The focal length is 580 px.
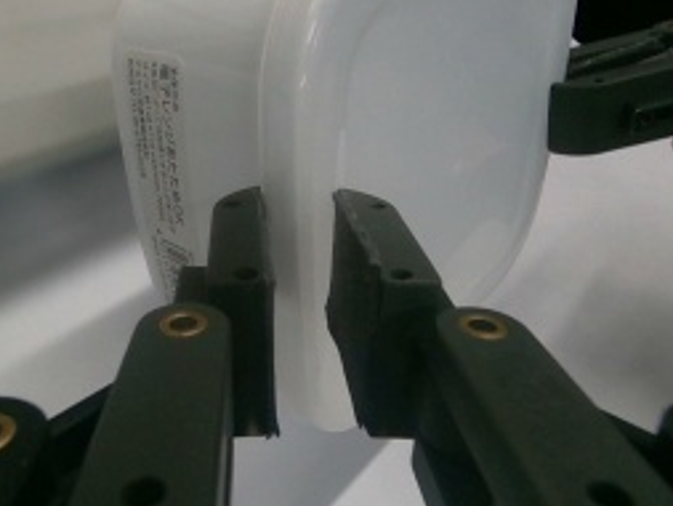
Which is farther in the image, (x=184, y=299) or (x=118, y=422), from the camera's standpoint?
(x=184, y=299)

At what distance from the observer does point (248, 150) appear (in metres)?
0.130

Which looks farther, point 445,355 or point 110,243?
point 110,243

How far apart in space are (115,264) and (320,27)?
0.435 feet

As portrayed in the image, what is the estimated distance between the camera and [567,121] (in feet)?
0.621

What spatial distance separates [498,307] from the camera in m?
0.278

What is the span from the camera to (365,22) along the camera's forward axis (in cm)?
12.0

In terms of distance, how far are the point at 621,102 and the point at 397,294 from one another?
0.136 m

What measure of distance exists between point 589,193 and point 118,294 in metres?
0.296

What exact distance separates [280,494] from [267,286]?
0.120 meters

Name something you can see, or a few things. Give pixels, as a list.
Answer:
- printed label (150, 161)

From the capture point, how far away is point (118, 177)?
0.227 m

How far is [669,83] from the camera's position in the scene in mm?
180

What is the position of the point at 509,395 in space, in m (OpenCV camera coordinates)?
(0.019, 0.016, 0.067)

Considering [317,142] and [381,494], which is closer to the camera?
[317,142]

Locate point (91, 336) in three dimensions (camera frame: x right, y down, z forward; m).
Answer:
(-0.081, 0.028, 0.183)

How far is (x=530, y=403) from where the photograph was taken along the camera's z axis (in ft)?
0.218

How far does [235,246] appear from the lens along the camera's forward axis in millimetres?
93
